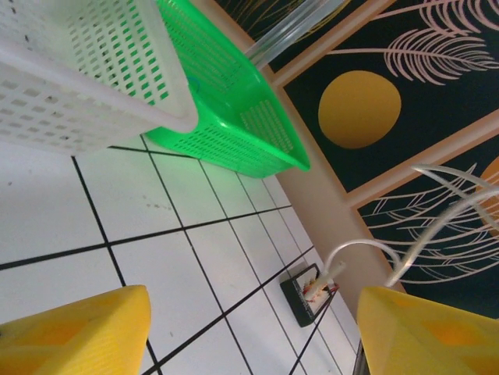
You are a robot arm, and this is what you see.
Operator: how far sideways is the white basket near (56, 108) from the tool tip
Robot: Left: 4.7 in.
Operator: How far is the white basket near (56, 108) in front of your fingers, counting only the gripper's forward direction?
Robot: 4.6 in.
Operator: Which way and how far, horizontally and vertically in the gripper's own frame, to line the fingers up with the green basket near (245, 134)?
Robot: Left: 0.3 in and down: 1.2 in.
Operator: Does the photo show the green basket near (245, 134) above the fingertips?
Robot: Yes.
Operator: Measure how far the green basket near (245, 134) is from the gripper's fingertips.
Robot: 11.1 in.
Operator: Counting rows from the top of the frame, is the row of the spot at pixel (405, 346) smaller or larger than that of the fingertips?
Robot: Larger.
